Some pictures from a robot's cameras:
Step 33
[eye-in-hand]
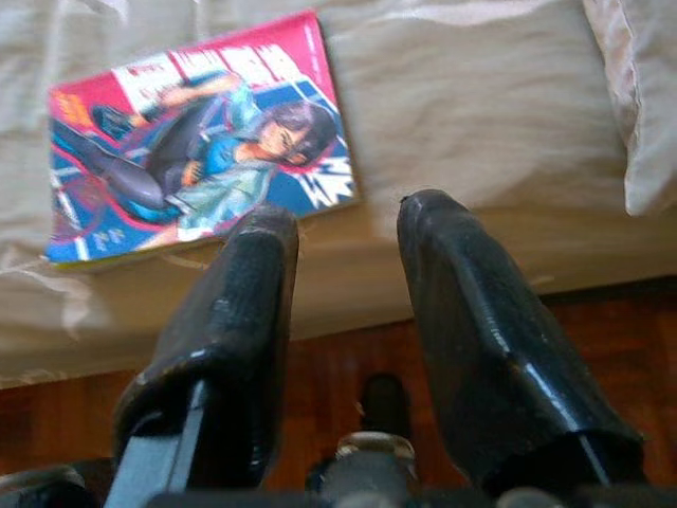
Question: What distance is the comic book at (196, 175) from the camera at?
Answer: I'd estimate 11.2 in.

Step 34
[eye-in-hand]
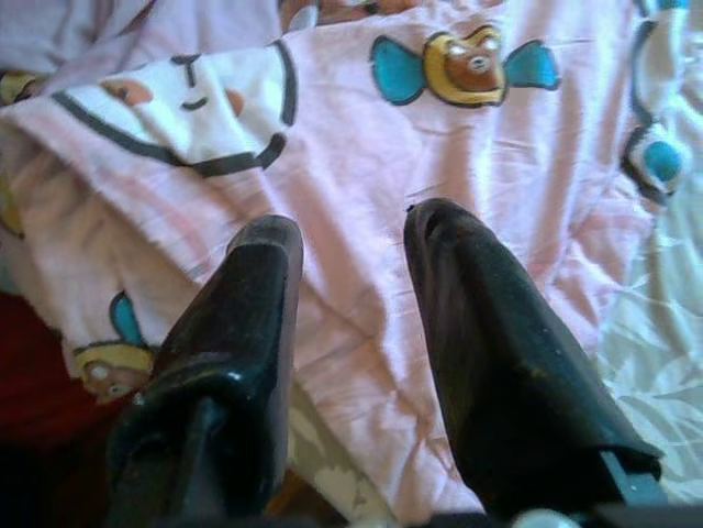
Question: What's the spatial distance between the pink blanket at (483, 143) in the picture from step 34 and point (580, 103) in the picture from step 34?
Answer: I'd say 3.2 in.

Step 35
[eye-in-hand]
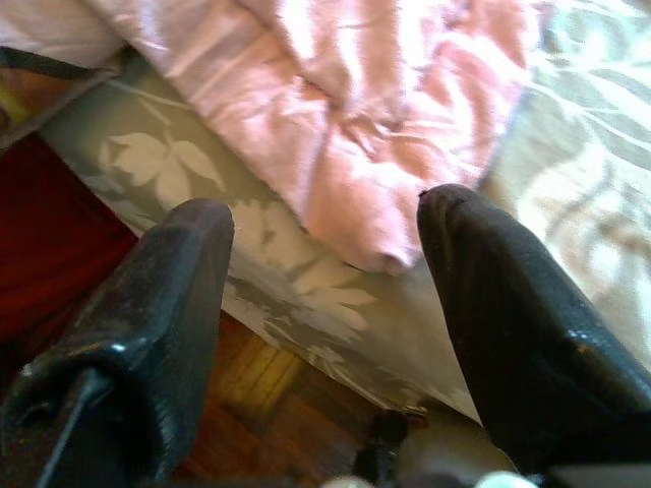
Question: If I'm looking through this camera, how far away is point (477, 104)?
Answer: Around 7.0 in.

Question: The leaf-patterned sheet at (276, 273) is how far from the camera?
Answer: The depth is 8.8 in.

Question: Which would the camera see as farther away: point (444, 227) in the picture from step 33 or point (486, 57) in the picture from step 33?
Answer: Point (486, 57) in the picture from step 33.

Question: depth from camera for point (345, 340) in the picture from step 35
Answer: 9.1 in from the camera.

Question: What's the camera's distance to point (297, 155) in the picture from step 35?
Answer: Its depth is about 7.4 in.

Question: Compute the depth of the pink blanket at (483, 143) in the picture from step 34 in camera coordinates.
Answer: 11.8 in from the camera.

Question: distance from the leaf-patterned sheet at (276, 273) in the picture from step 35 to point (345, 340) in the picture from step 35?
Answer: Straight line: 2.2 in.

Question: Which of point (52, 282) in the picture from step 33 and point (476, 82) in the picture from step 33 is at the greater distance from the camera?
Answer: It's point (52, 282) in the picture from step 33.

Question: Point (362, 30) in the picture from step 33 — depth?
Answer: About 11.6 in from the camera.

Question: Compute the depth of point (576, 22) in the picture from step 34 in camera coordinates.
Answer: Its depth is about 12.8 in.

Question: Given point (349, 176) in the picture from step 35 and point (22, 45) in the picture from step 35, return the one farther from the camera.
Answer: Probably point (22, 45) in the picture from step 35.

